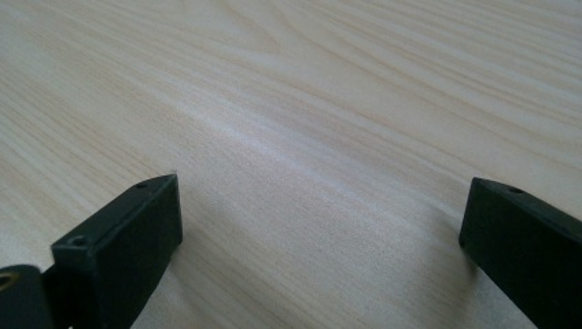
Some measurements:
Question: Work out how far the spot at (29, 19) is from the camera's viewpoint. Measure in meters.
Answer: 0.147

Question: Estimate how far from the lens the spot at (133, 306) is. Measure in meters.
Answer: 0.064

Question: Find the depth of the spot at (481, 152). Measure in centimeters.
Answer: 11.3

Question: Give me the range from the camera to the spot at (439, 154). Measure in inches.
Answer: 4.4

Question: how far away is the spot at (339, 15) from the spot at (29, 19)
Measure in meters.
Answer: 0.154

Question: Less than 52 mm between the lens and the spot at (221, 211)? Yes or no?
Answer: no

